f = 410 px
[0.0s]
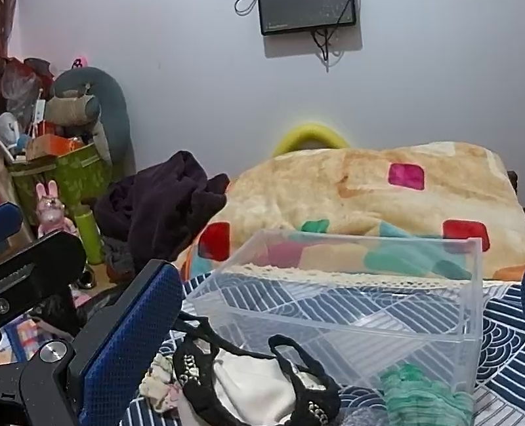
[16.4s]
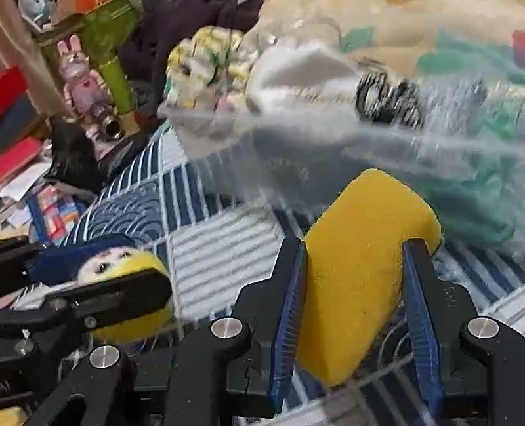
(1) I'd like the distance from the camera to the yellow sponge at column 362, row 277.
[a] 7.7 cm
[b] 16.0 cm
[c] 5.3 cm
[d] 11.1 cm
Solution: [d]
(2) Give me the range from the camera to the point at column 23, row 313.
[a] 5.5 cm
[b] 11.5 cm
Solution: [b]
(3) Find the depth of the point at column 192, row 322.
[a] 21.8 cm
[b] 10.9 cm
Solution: [a]
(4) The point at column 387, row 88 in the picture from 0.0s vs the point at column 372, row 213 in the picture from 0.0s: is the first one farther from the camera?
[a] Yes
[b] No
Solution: [a]
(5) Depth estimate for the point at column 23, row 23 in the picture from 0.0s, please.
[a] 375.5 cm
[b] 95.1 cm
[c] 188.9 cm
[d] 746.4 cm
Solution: [c]
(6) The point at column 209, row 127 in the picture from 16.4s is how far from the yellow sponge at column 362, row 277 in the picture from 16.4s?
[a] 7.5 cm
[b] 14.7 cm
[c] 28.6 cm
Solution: [b]
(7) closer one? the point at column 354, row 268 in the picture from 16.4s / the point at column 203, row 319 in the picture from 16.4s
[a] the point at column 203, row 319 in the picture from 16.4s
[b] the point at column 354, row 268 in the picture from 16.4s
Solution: [b]
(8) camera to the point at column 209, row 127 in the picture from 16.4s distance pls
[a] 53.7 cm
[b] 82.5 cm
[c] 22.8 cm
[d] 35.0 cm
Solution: [c]
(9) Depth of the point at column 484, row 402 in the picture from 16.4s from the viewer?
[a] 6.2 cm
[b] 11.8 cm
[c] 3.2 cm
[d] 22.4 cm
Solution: [a]
